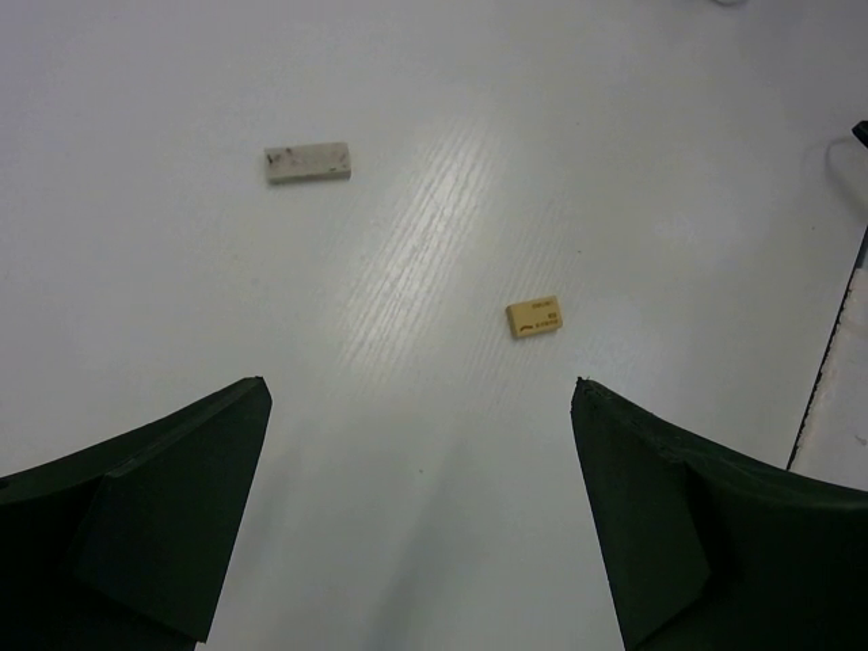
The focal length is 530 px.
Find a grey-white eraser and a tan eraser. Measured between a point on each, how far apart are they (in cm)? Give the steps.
Grey-white eraser: at (308, 162), depth: about 34.3 cm
Tan eraser: at (535, 318), depth: about 34.9 cm
Difference across the image: about 17.8 cm
Depth difference = 34.9 - 34.3 = 0.6 cm
Straight-line distance = sqrt(difference across the image^2 + depth difference^2) = sqrt(17.8^2 + 0.6^2) = 17.8 cm
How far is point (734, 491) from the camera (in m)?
0.070
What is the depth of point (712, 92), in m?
0.401
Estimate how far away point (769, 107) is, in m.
0.406
